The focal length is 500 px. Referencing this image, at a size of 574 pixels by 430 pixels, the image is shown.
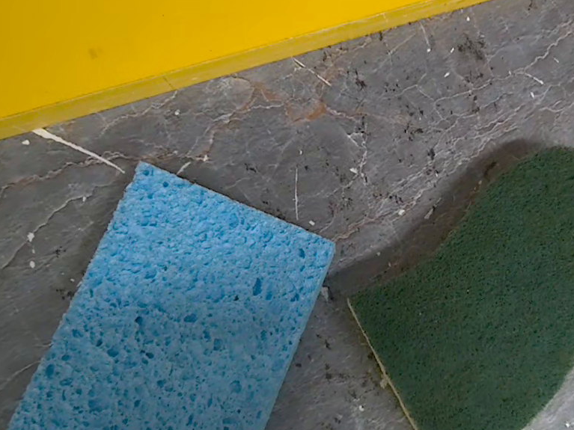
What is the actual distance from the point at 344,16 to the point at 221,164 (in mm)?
77

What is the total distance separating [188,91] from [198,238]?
0.064 meters

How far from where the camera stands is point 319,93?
0.720 feet

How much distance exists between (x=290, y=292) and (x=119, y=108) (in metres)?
0.101

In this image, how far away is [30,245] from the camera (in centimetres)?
21.0

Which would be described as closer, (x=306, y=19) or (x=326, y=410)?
(x=326, y=410)

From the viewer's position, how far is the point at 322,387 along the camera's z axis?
18.9cm

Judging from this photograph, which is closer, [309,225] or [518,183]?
[518,183]

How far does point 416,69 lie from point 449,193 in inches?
2.14

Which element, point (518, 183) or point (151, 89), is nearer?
point (518, 183)

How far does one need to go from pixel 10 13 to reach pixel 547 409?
252 millimetres

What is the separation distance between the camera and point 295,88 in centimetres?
22.1

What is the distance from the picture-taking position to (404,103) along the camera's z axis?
21.6 centimetres

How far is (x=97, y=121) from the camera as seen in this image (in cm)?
22.1

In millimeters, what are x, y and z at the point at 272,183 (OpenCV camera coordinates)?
(-4, -12, 210)

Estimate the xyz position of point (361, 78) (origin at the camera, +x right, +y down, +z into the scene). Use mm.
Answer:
(34, -55, 220)

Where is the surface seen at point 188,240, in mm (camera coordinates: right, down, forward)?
(-33, 9, 190)

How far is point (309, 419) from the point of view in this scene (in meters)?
0.186

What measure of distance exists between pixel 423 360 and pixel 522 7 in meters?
0.163

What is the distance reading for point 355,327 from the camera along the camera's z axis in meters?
0.194

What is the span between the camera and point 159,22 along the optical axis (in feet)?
0.715
